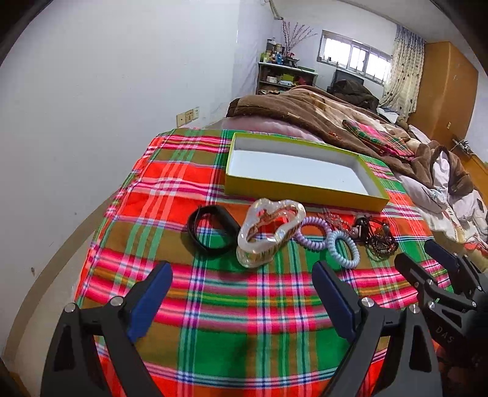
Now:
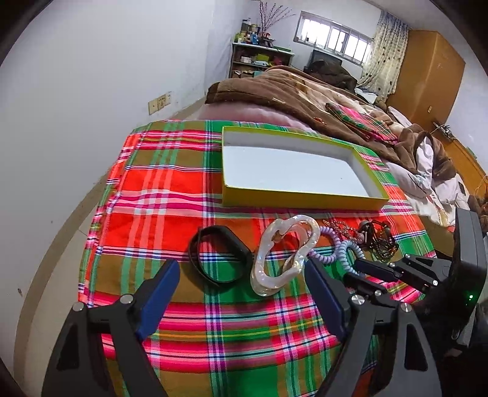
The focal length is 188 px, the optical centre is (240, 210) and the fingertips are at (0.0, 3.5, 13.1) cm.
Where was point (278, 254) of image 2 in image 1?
[268, 235]
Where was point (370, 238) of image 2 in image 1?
[365, 233]
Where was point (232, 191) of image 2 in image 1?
[232, 179]
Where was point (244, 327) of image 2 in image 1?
[224, 293]
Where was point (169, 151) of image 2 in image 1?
[187, 151]
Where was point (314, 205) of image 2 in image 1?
[311, 200]
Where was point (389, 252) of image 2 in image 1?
[386, 249]
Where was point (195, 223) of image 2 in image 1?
[198, 204]
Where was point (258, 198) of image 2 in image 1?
[255, 188]
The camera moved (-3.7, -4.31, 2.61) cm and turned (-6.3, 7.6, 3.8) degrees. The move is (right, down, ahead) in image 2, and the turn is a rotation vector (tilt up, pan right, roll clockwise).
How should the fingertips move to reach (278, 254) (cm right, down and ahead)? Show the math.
Match in image 1: (268, 235)
Lens distortion: small
Corrected for the turn = (268, 235) rotated by (6.3, -7.6, -3.8) degrees = (244, 213)
Parallax in y = 213 - 254 = -41 px
Pixels from centre = 213 - 210 = 3 px
Depth = (focal length * move down - pixels from centre * move ahead) / parallax = (188 * (-4.31) - 3 * 2.61) / (-41) = (-810.28 - 7.83) / (-41) = -818.11 / (-41) = 20.0 cm
Right of the camera ≈ 4.2 cm
Down from the camera ≈ 4.9 cm
Offset = (right, down, depth) - fingertips = (4.2, 4.9, 20.0) - (0.0, 3.5, 13.1) = (4.2, 1.4, 6.9) cm
If I closed now, would that point be between the fingertips? no
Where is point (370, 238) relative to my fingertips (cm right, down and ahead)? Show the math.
Match in image 1: (365, 233)
Lens distortion: too large to triangulate
Depth ≈ 21.4 cm
Right of the camera ≈ 18.0 cm
Down from the camera ≈ 3.9 cm
Offset = (right, down, depth) - fingertips = (18.0, 3.9, 21.4) - (0.0, 3.5, 13.1) = (18.0, 0.4, 8.3) cm
If I closed now, would that point be between the fingertips? no
